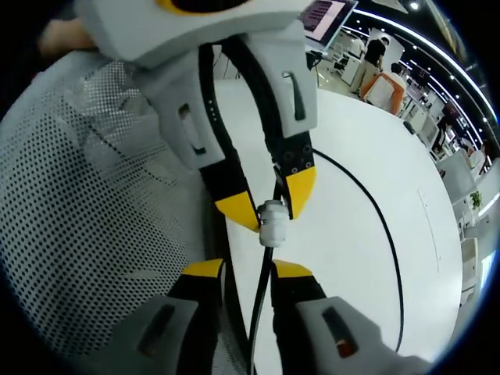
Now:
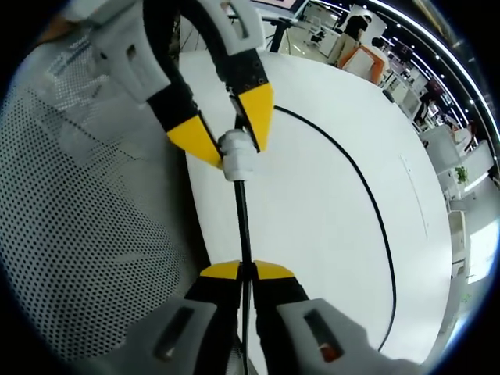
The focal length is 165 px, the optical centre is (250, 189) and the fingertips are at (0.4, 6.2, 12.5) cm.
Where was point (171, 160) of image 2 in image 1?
[198, 187]
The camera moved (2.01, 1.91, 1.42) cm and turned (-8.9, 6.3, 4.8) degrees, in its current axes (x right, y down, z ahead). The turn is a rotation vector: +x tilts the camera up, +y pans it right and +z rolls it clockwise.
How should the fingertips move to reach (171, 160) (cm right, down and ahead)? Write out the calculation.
Same point in image 1: (198, 187)
Lens distortion: too large to triangulate
Estimated depth ≈ 19.6 cm
Right of the camera ≈ -10.3 cm
Down from the camera ≈ -3.8 cm
From the fingertips = (right, down, depth) - fingertips = (-10.3, -3.8, 19.6) - (0.4, 6.2, 12.5) = (-10.7, -10.0, 7.1) cm
Between the fingers? no
